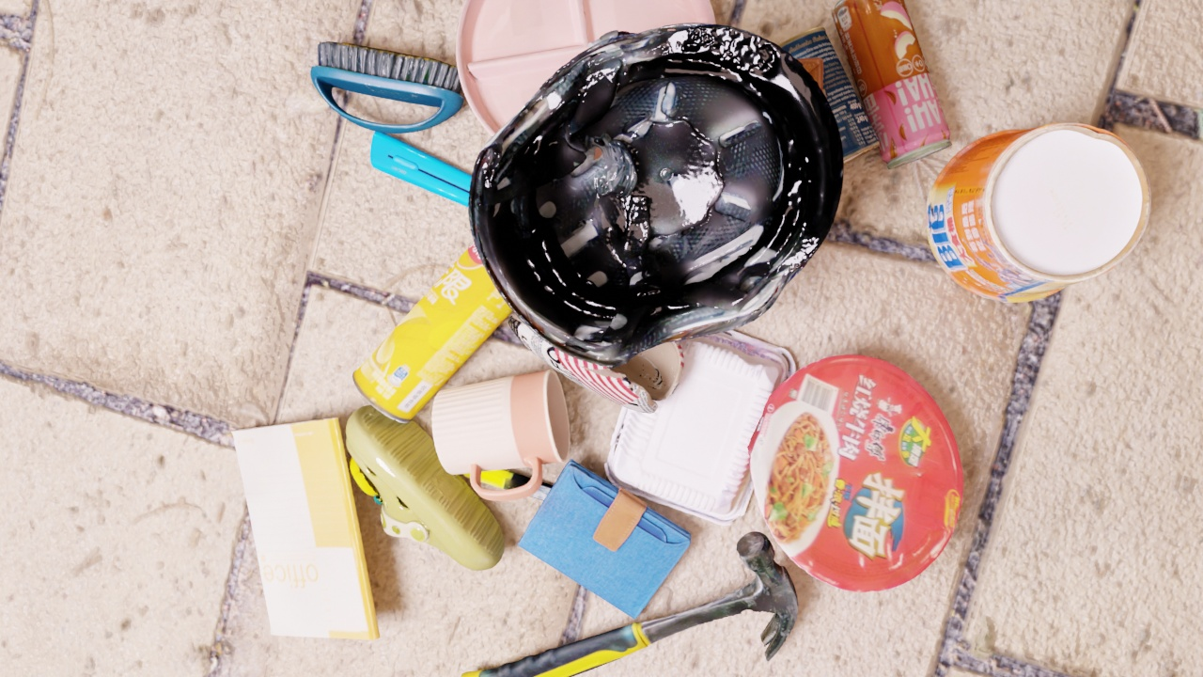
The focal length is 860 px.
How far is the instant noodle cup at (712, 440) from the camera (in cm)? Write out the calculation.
Opposite edges: (736, 331), (674, 509)
Physical size across the line of sight ≈ 16.8 cm
Size in pixels = √((736 - 674)² + (509 - 331)²) = 188 px
Depth = focal length · physical size / size in pixels = 860 · 16.8 / 188 = 76.9 cm
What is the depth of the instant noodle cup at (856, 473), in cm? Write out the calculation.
Opposite edges: (856, 355), (856, 592)
Physical size across the line of sight ≈ 20.0 cm
Size in pixels = 592 - 355 = 237 px
Depth = focal length · physical size / size in pixels = 860 · 20.0 / 237 = 72.6 cm
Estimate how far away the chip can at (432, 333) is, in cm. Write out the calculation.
Opposite edges: (490, 278), (371, 405)
Physical size across the line of sight ≈ 15.7 cm
Size in pixels = √((490 - 371)² + (405 - 278)²) = 174 px
Depth = focal length · physical size / size in pixels = 860 · 15.7 / 174 = 77.6 cm
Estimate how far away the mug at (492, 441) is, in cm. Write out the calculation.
Opposite edges: (432, 435), (570, 435)
Physical size across the line of sight ≈ 12.3 cm
Size in pixels = 570 - 432 = 138 px
Depth = focal length · physical size / size in pixels = 860 · 12.3 / 138 = 76.7 cm
